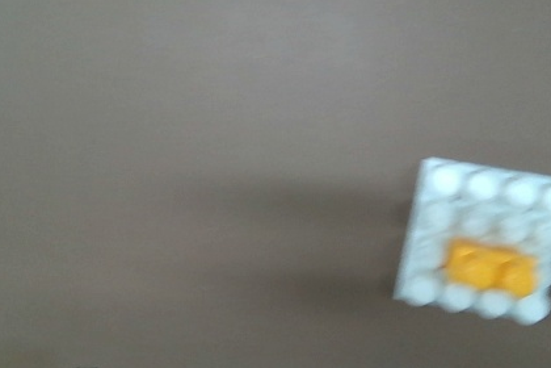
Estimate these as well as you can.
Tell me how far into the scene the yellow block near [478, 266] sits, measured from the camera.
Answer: The camera is 41.0 cm from the yellow block near [478, 266].
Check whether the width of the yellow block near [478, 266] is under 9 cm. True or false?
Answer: true
